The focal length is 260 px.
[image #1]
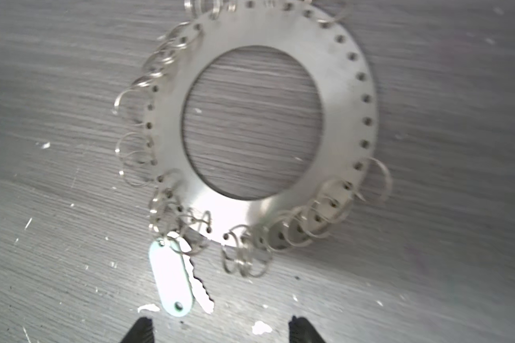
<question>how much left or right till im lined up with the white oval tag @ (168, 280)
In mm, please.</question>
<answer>left 34</answer>
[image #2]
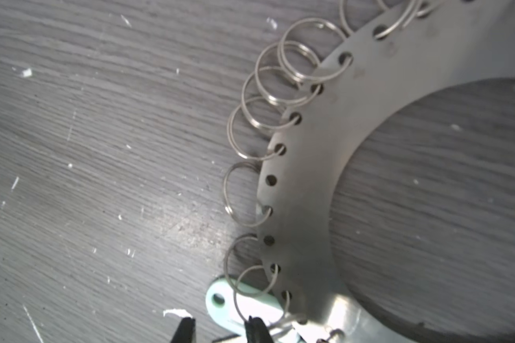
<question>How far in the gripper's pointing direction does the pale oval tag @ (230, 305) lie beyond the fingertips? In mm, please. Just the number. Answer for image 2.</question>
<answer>21</answer>
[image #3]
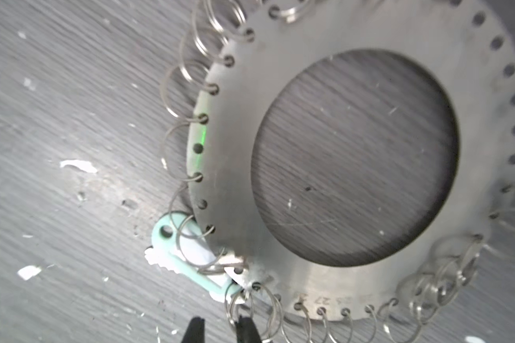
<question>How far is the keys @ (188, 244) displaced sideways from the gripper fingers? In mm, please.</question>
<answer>left 15</answer>
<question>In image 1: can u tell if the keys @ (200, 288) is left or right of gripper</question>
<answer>left</answer>
